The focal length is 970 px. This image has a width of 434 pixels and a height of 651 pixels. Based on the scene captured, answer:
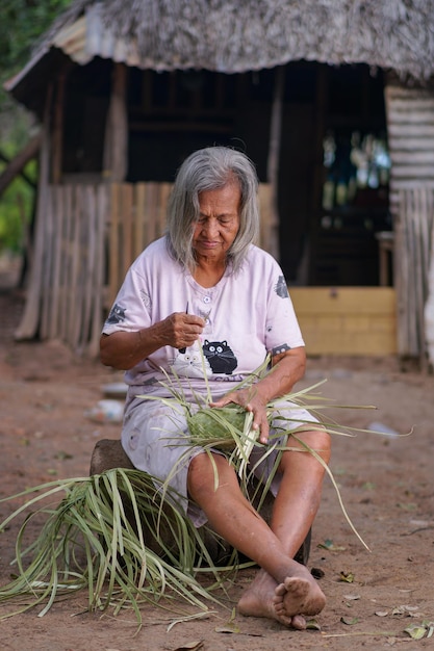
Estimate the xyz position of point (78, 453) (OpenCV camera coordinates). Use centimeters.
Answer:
(-76, 71, 535)

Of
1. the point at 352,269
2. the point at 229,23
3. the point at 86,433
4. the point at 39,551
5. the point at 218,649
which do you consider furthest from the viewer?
the point at 352,269

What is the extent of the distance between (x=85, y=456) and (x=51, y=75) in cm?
545

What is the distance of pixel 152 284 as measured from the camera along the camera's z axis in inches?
133

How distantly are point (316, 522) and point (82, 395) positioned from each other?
3.44m

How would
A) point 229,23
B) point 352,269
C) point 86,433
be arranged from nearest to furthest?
point 86,433 < point 229,23 < point 352,269

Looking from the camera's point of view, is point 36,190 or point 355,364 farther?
point 36,190

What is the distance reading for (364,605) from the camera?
2.99 m

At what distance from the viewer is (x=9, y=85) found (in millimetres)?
8984

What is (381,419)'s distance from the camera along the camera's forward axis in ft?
21.4

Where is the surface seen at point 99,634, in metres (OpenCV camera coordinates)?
(-0.33, 0.86, 2.70)

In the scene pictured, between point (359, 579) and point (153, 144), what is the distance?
908 cm

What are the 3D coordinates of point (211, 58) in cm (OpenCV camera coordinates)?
(-4, -221, 802)

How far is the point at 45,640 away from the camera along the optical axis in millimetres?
2650

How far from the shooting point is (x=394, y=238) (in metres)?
8.71

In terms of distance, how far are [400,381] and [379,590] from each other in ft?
16.8

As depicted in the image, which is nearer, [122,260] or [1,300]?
[122,260]

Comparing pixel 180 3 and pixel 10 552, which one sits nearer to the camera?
pixel 10 552

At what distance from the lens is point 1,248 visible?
21.1 metres

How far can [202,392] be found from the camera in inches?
131

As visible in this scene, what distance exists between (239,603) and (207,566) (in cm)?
56

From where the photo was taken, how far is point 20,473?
4734mm

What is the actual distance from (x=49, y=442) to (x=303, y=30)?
4.27 metres
